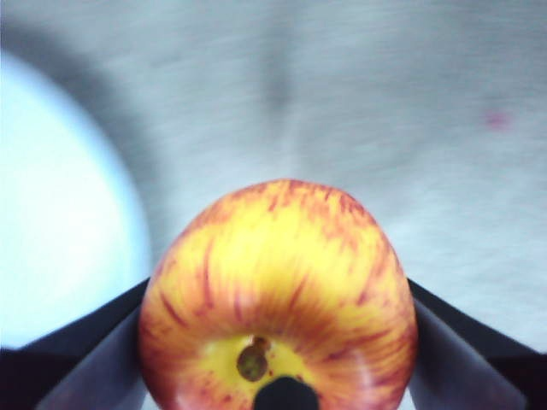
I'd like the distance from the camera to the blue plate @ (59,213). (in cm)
Roughly 20.7 cm from the viewpoint.
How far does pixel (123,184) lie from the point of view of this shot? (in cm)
Around 20.4 cm.
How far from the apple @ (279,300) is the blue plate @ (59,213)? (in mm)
Best guess: 175 mm.
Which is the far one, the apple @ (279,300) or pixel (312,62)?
Pixel (312,62) is the more distant one.
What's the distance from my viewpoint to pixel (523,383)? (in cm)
Approximately 6.8 cm.
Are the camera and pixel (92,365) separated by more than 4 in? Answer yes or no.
no
